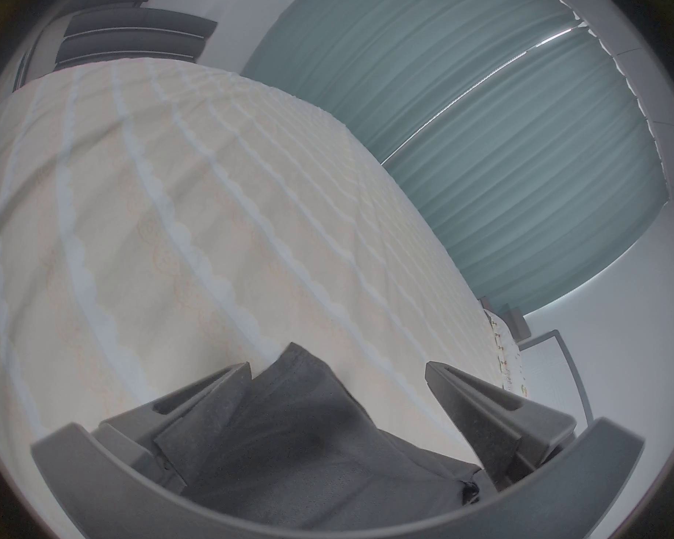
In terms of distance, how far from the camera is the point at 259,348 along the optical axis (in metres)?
0.12

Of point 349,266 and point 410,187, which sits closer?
point 349,266

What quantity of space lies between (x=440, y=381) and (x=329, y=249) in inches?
7.58

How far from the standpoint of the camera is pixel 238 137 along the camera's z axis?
231mm

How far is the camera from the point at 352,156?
608mm

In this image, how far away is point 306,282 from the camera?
187 mm

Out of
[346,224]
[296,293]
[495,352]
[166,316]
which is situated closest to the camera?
[166,316]

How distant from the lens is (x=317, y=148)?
1.375ft

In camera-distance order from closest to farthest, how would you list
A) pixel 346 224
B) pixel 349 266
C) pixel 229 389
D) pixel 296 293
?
pixel 229 389, pixel 296 293, pixel 349 266, pixel 346 224

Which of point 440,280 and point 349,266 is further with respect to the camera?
point 440,280

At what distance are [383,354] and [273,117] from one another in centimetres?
50.8

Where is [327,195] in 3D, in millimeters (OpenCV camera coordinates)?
(-17, -126, 316)

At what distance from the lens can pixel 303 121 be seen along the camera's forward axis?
1.569 ft

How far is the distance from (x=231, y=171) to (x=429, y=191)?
1.31 metres

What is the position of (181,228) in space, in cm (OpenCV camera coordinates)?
(-12.1, -3.3, 12.3)

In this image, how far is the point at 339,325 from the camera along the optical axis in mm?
188

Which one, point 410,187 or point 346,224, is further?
point 410,187

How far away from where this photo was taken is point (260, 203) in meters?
0.20

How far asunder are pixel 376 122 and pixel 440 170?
1.753 ft

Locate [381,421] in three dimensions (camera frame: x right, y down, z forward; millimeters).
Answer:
(45, 152, 157)

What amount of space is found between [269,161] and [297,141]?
158 millimetres

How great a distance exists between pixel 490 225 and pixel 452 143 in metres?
0.61

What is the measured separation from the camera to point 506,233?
107.4cm
